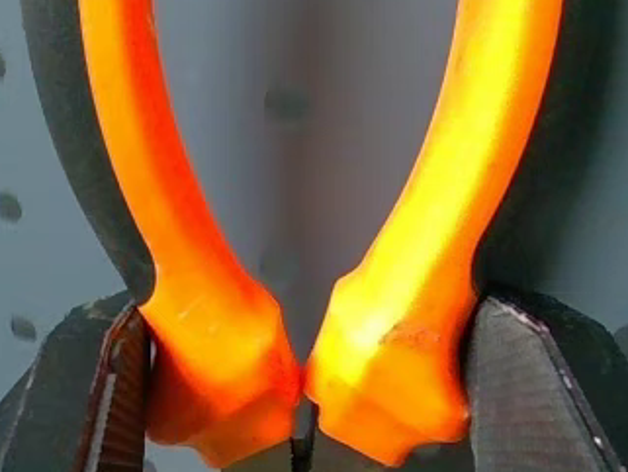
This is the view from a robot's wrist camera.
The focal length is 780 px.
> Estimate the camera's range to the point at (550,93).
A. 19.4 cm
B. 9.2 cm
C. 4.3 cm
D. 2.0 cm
B
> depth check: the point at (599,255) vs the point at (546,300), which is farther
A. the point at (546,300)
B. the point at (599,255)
B
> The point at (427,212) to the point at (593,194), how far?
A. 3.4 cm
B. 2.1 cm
A
